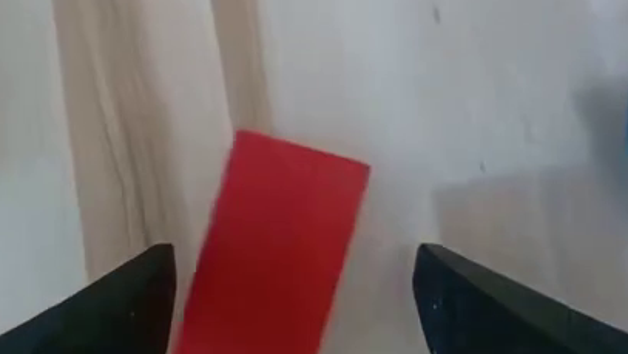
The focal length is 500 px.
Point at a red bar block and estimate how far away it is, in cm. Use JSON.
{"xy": [269, 282], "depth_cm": 10.4}
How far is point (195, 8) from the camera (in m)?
0.116
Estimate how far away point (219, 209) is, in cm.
10.7
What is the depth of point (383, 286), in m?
0.106
